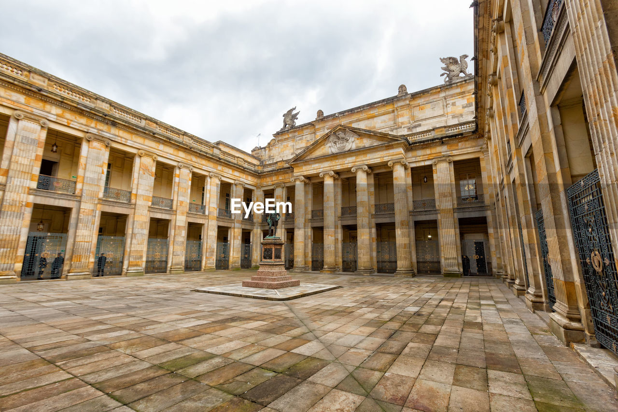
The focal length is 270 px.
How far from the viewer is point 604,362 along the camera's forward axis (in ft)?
10.8

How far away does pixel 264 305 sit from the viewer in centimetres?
747

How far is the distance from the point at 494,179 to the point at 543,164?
10.2 metres

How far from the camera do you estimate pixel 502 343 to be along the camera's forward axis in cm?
429

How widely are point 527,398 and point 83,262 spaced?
1813 cm

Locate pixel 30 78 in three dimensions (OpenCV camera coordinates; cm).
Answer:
(-1368, -623, 1318)

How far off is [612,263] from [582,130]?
256 centimetres

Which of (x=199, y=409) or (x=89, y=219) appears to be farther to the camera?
(x=89, y=219)

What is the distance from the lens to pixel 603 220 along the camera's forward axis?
3432mm

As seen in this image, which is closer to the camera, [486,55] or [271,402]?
[271,402]

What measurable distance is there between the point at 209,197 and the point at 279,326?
1801 cm

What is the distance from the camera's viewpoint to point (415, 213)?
1858cm

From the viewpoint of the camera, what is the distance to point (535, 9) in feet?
18.1

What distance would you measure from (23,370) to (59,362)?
1.02 feet

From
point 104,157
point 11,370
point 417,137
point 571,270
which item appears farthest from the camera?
point 417,137

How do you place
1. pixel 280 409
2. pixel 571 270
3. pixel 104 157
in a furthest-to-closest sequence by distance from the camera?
pixel 104 157, pixel 571 270, pixel 280 409

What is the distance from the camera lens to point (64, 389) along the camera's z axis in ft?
9.02

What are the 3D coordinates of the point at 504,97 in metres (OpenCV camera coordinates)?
(6.37, -3.53, 8.73)

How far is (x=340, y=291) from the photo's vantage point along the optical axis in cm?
1032

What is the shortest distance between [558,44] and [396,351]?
5346 mm

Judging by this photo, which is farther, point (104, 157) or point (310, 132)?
point (310, 132)

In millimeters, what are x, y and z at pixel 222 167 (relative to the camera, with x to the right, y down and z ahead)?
(-7248, -3248, 22594)

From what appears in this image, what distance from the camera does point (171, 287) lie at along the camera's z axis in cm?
1137
